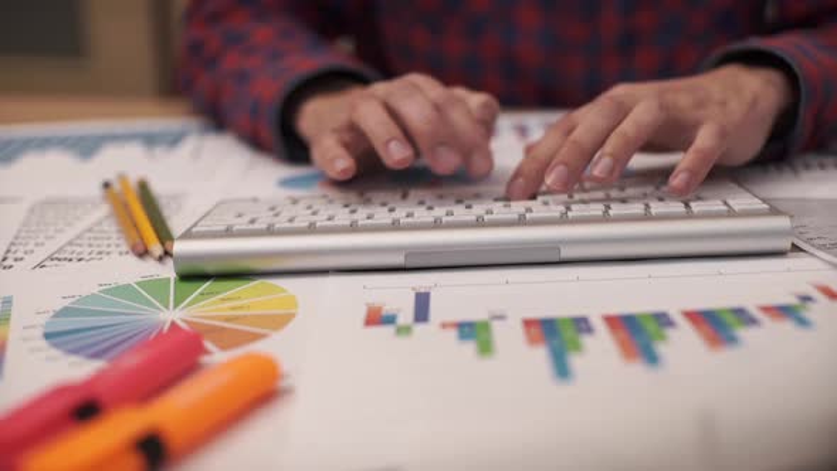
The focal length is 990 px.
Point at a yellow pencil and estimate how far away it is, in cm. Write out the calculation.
Position in the image: (141, 219)
Edge pixels: (121, 175), (161, 258)
Span in pixels = √((161 − 121)² + (258 − 175)²) = 92 px
True span ≈ 4.6 cm
Distance = focal length × true span ÷ span in pixels = 990 × 4.6 ÷ 92 = 49.5 cm
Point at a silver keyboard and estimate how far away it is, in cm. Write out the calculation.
Position in the image: (477, 229)
Edge pixels: (175, 246), (788, 220)
Span in pixels = √((788 − 175)² + (246 − 220)²) = 614 px
True span ≈ 27.3 cm
Distance = focal length × true span ÷ span in pixels = 990 × 27.3 ÷ 614 = 44.0 cm
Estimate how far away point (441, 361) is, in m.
0.37
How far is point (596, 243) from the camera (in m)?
0.43
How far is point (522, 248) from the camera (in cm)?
43.5
